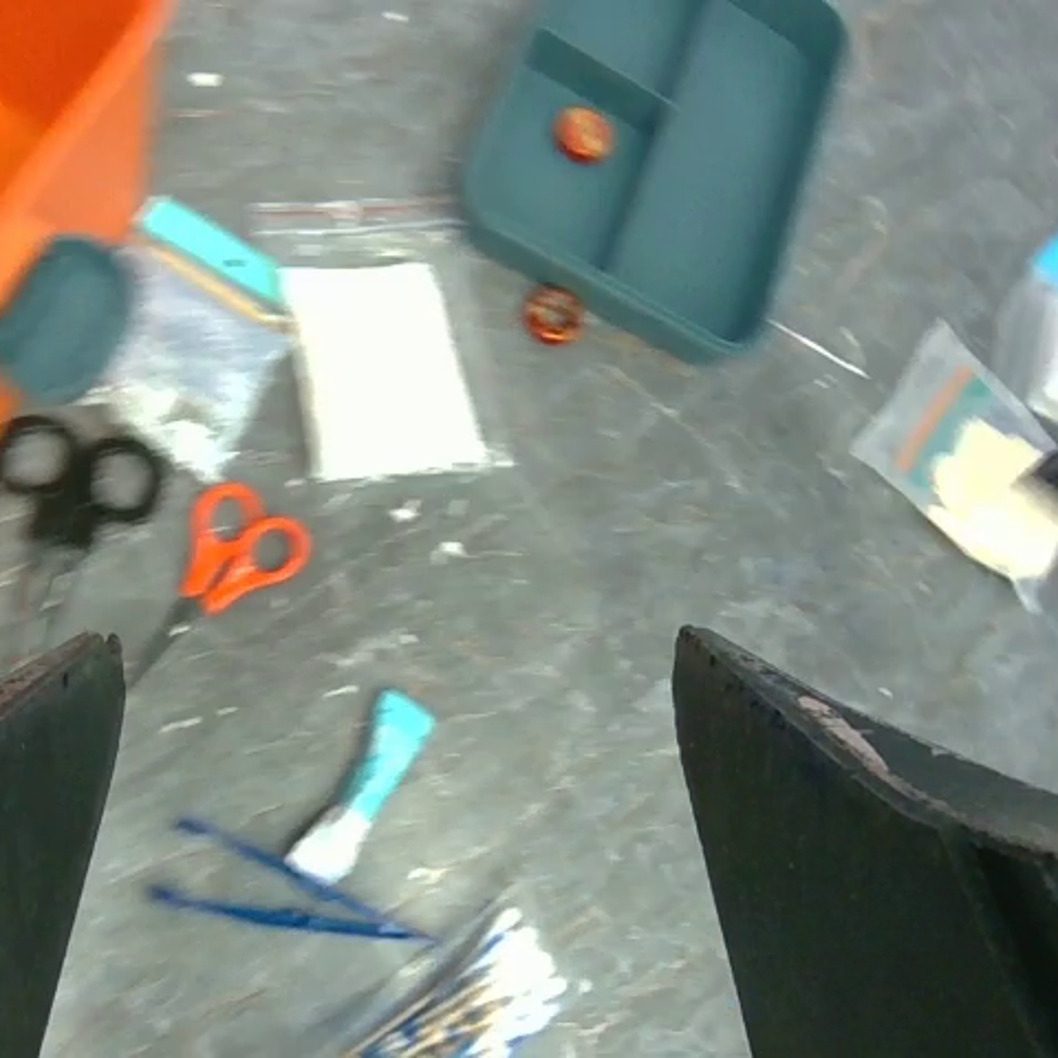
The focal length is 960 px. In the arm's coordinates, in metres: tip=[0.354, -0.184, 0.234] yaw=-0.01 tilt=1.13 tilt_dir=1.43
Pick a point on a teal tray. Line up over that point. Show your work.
Teal tray: at (653, 230)
Going straight down, the gripper lands at: (234, 714)
Offset right in the picture ≈ 0.188 m
Offset up in the picture ≈ 0.227 m
Picture right, in the arm's axes = (cos(yaw), sin(yaw)) = (cos(-0.01), sin(-0.01)) = (1.000, -0.010)
Picture up, in the arm's axes = (-sin(yaw), cos(yaw)) = (0.010, 1.000)
Move = offset right * picture right + offset up * picture up = 0.188 * (1.000, -0.010) + 0.227 * (0.010, 1.000) = (0.190, 0.225) m
New position = tip + move = (0.354, -0.184) + (0.190, 0.225) = (0.544, 0.041) m
Length of the move = sqrt(0.190^2 + 0.225^2) = 0.294 m
Lined up before moving (within 0.02 m)? 0.294 >= 0.02, so no
